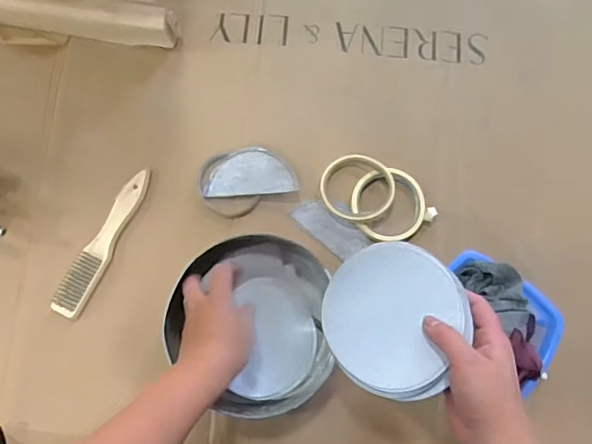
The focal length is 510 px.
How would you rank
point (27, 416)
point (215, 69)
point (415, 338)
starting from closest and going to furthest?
point (415, 338) → point (27, 416) → point (215, 69)

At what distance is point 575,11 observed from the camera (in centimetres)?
71.7

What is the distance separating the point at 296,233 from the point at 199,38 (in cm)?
29.7

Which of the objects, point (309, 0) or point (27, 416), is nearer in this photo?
point (27, 416)

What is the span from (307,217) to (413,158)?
16.1cm

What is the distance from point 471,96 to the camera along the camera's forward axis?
2.233ft

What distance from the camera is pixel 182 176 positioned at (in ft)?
2.104

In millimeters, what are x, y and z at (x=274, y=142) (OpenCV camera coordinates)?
(-27, -103, 656)

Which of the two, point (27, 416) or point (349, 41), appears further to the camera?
point (349, 41)

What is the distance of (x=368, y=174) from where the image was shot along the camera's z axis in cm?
63.7

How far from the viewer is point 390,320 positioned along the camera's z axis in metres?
0.453

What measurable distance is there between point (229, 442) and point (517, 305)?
1.186ft

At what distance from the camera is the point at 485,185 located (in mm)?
666

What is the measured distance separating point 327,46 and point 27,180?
1.400ft

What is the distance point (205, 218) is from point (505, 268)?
358 mm

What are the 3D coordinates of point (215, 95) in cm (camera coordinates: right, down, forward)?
(-10.6, -16.7, 67.0)

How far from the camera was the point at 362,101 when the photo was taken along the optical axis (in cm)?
67.8

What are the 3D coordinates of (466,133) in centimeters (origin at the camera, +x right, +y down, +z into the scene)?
(22.6, -11.8, 67.6)

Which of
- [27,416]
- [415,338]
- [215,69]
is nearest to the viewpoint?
[415,338]

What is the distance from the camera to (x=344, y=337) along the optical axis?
0.460 meters

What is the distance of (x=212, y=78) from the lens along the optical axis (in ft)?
2.210

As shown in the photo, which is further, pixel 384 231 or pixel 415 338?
pixel 384 231

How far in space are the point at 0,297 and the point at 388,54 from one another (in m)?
0.585
